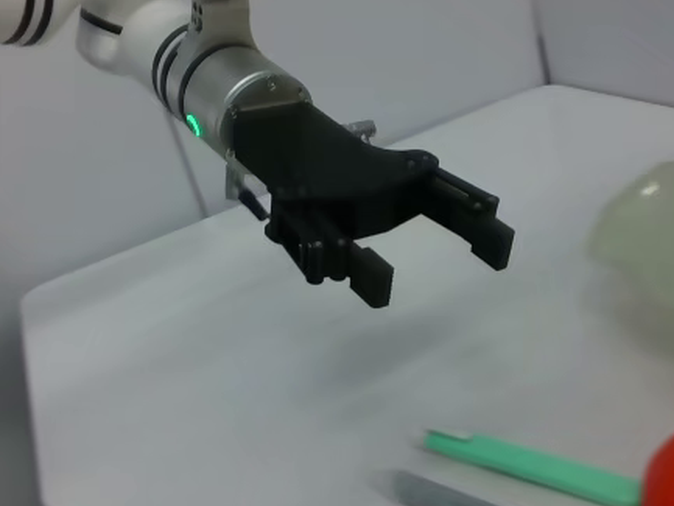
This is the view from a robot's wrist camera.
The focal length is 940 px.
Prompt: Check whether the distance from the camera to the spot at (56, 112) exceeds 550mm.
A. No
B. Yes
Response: B

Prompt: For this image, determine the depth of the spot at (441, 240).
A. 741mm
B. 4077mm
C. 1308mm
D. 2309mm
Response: A

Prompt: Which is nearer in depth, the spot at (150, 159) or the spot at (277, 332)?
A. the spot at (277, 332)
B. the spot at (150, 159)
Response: A

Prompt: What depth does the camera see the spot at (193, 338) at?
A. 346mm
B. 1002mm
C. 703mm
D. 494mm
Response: C

